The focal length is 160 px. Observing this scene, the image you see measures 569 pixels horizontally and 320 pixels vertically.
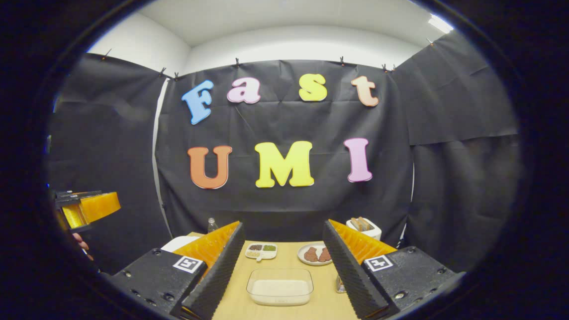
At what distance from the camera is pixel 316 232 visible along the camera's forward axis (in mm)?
924

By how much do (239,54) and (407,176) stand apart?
1.846 meters

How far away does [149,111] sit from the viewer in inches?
27.80

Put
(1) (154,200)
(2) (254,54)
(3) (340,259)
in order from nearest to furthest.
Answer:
(3) (340,259), (1) (154,200), (2) (254,54)

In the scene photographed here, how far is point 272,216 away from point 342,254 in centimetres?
91.6

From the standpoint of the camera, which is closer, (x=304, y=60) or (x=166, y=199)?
(x=166, y=199)

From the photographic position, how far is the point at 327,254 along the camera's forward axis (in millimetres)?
646

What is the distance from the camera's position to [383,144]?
0.955 metres

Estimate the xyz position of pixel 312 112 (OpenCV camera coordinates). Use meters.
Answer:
(0.185, -0.356, 1.008)

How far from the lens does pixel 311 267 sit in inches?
21.93

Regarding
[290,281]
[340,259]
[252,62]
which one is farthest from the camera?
[252,62]

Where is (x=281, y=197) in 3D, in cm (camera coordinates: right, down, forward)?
(-1.6, 26.4, 95.5)

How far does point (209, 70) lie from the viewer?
0.977 m

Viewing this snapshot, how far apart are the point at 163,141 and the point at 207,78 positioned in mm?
629

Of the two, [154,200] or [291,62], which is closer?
[154,200]

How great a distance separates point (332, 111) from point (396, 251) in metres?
1.081

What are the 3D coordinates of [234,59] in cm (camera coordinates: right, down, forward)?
(-45.9, -105.9, 114.1)

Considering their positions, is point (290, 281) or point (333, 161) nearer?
point (290, 281)

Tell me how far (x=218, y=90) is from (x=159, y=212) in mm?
1100

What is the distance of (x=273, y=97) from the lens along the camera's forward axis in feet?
3.313

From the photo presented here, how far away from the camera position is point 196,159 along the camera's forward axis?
933 mm

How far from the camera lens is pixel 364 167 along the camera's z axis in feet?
3.118

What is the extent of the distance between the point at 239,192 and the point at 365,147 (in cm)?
88.2
